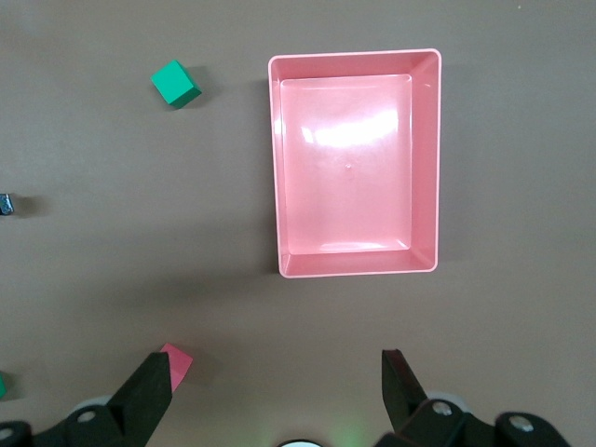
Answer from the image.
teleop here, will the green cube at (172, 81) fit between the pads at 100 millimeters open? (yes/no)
Yes
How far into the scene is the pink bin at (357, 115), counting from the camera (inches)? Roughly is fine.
Roughly 24 inches.
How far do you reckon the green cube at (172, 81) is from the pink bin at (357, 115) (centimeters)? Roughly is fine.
About 30 centimeters apart.
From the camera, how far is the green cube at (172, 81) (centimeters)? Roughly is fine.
Maybe 55 centimeters.
